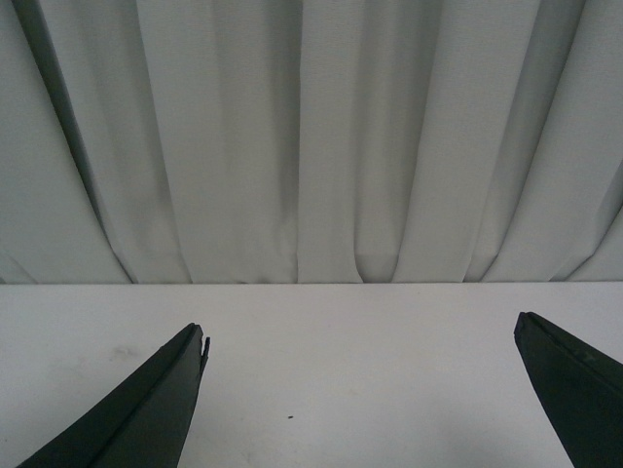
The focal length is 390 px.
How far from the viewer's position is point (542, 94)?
390 millimetres

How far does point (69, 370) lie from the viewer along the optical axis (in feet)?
1.380

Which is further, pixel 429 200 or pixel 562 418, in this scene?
pixel 429 200

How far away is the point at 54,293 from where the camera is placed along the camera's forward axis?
52.9cm

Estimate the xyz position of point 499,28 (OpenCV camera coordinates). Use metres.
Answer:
(0.162, -0.181, 0.331)

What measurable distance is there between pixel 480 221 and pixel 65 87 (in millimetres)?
465

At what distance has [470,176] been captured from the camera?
0.416m

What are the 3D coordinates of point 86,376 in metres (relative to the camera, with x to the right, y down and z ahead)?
(-0.243, 0.149, 0.414)

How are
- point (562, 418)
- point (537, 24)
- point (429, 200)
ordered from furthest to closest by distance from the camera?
point (429, 200), point (537, 24), point (562, 418)

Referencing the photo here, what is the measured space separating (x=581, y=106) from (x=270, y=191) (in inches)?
12.91

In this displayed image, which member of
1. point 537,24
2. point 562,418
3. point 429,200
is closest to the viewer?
point 562,418

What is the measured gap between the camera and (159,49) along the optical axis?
34.2 cm

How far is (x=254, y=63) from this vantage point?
1.160 feet

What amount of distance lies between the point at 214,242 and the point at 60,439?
0.428 m

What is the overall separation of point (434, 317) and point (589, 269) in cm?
24.1

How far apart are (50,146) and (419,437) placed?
47.4cm

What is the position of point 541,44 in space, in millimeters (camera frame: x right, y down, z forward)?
(217, -183, 362)

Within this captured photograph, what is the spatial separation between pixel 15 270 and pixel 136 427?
1.962ft

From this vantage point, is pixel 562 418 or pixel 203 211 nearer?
pixel 562 418

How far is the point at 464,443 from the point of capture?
0.342 m

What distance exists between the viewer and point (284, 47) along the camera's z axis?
35.2cm

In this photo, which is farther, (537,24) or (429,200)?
(429,200)

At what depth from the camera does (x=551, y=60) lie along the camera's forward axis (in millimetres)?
372
